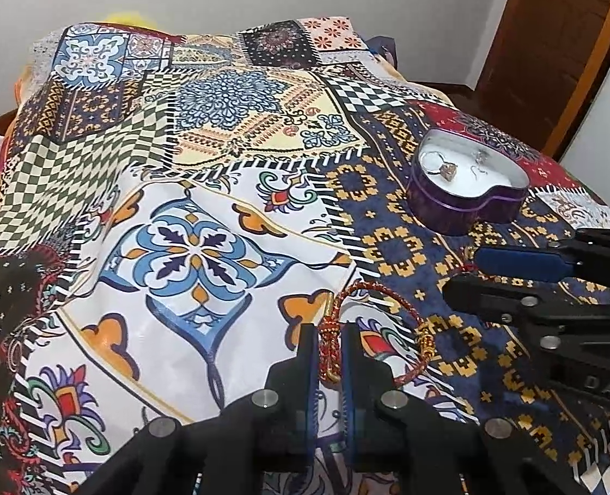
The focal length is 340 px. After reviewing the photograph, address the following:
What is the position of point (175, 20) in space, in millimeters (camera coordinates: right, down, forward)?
(-545, -908, 1050)

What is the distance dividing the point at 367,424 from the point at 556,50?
2.082 meters

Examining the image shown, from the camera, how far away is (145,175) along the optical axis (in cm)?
21.5

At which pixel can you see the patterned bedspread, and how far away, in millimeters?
[201, 236], 176 millimeters

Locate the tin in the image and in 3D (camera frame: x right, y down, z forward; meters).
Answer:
(468, 206), at (0.108, -0.028, 0.203)

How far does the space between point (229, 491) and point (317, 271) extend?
0.149 metres

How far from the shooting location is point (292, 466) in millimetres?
68

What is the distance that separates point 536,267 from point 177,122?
319 mm

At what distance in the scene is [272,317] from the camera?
0.142 m

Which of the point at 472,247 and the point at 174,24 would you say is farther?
the point at 174,24

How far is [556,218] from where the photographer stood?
0.743 ft

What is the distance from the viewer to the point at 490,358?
15.5 centimetres

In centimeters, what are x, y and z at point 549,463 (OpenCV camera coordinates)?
(5.2, 4.7, 4.6)

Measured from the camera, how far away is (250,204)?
22.8cm

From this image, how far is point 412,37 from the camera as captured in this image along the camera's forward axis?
1.527m

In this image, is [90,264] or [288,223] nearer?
[90,264]

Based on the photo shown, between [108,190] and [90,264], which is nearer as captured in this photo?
[90,264]

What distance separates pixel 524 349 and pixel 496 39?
7.351 feet

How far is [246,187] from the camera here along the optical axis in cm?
23.9
